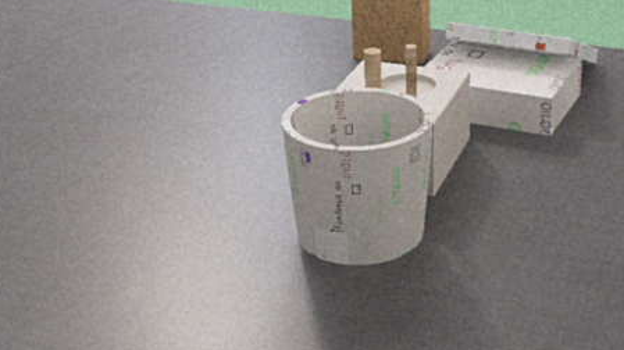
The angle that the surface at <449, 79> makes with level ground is 0 degrees.
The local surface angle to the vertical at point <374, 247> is 6 degrees.
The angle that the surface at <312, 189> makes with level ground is 85 degrees.
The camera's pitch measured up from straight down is 63 degrees.
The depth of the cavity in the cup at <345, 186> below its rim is 4.7 centimetres.
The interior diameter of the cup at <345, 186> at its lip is 5.7 centimetres.
